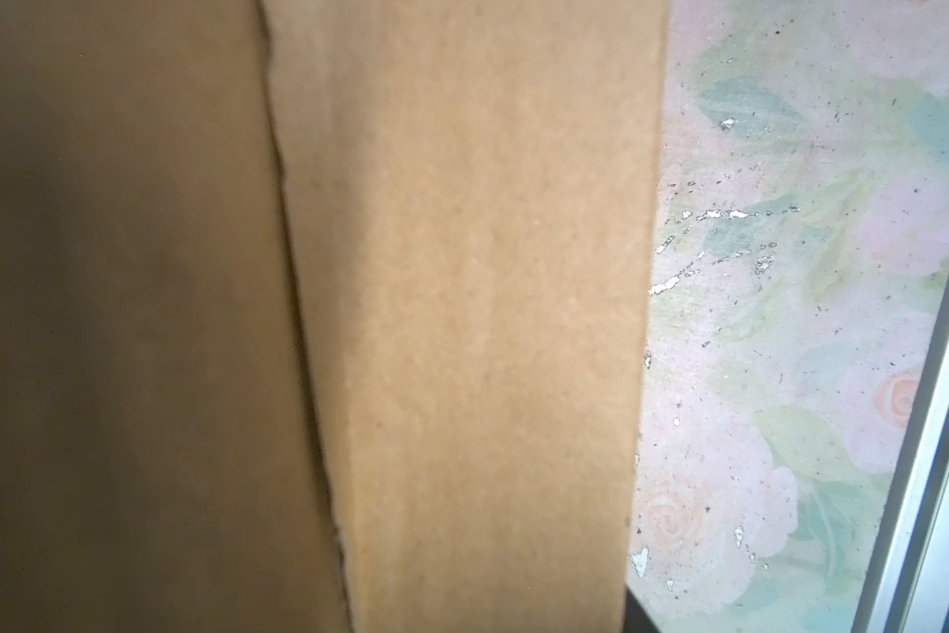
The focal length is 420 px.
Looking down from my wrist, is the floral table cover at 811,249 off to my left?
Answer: nope
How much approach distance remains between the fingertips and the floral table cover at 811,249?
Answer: 0.146 m
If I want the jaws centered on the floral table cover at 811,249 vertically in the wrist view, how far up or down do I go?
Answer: up: 0.028 m
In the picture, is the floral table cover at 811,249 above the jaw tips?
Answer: yep
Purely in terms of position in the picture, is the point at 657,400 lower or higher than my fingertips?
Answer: higher
